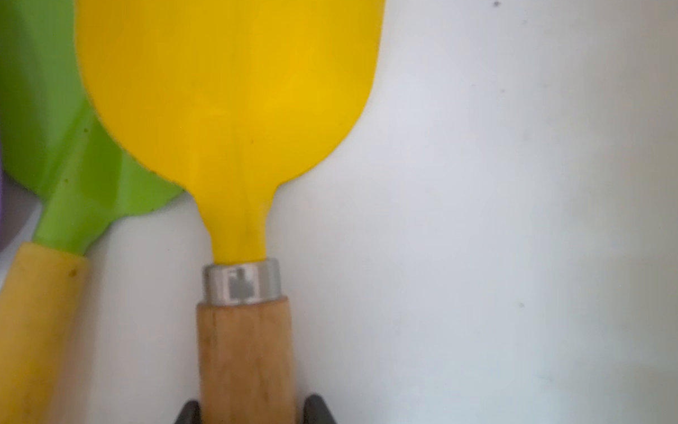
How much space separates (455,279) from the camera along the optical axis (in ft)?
0.322

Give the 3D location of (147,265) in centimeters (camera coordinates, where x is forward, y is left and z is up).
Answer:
(9.0, 5.0, -1.3)

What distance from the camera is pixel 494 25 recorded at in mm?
98

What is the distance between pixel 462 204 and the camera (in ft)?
0.322

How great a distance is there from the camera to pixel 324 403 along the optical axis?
9.2 centimetres

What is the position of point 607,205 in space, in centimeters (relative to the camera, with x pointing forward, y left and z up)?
(10.1, -5.8, 0.2)

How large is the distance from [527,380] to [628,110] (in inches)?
2.41

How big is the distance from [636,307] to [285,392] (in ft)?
0.264

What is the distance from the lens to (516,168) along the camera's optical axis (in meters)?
0.099

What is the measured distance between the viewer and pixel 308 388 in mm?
95

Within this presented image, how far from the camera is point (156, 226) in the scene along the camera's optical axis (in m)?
0.090

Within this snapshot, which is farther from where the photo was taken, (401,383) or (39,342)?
(401,383)

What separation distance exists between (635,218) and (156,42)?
11.1 cm

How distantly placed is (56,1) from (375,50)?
83 mm

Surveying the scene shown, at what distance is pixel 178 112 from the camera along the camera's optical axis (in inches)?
2.97

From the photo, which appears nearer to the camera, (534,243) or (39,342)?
(39,342)

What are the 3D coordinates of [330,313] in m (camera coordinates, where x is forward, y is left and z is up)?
(0.095, 0.003, -0.023)

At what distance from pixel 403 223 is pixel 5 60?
11.0cm

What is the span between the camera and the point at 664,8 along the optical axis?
0.100 metres

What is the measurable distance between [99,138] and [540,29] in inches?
4.27
